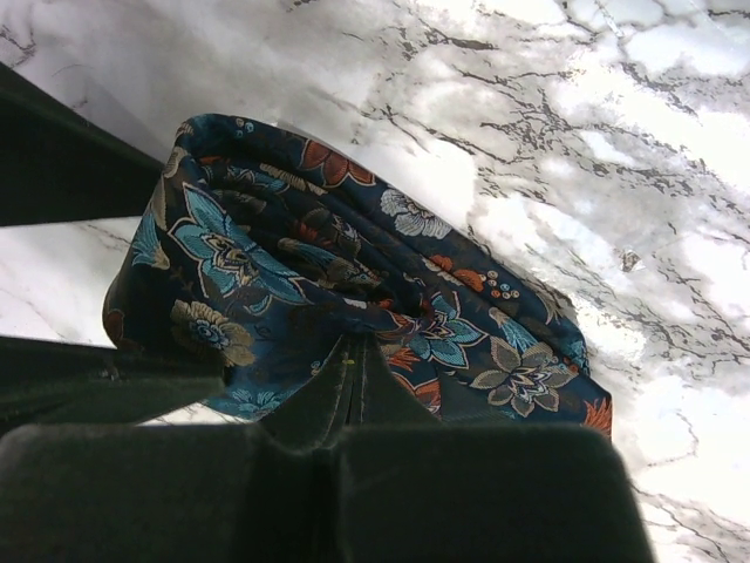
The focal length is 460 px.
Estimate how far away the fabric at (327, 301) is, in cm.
14.9
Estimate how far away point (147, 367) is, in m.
0.112
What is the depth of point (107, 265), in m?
0.201
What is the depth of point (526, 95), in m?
0.137
